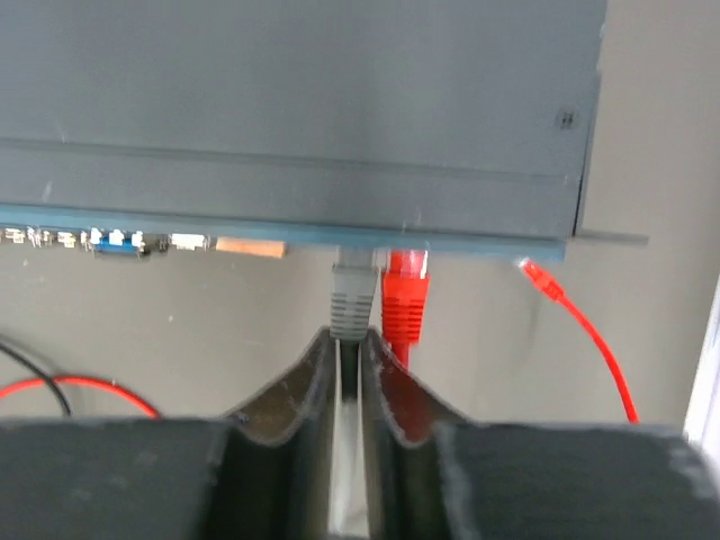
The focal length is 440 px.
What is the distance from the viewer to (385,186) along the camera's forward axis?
0.114 meters

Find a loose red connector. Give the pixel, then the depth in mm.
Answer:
(540, 280), 413 mm

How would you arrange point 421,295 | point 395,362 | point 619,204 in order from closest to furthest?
point 395,362
point 421,295
point 619,204

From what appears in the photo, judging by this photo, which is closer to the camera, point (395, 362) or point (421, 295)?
point (395, 362)

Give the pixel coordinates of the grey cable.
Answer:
(348, 450)

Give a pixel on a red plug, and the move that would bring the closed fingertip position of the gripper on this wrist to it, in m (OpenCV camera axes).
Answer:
(405,295), offset (0.017, -0.014, -0.018)

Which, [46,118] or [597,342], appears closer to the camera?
[46,118]

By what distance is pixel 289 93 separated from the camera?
110mm

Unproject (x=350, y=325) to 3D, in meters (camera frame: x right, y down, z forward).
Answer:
(-0.003, 0.015, 0.132)

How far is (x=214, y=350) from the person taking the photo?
42.2 cm

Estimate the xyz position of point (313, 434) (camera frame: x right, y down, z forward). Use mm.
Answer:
(-8, 27, 74)

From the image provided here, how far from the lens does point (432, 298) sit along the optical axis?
1.367 feet

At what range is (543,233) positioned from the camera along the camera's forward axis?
0.385ft

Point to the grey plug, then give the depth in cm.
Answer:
(352, 295), 12.9 cm

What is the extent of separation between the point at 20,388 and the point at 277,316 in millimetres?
264

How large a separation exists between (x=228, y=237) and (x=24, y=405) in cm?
45.3

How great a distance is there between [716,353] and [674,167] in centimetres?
18.5

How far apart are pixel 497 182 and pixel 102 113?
4.01 inches

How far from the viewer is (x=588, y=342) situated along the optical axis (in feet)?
1.379

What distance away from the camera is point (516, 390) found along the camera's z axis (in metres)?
0.426

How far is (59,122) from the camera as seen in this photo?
10.9 centimetres
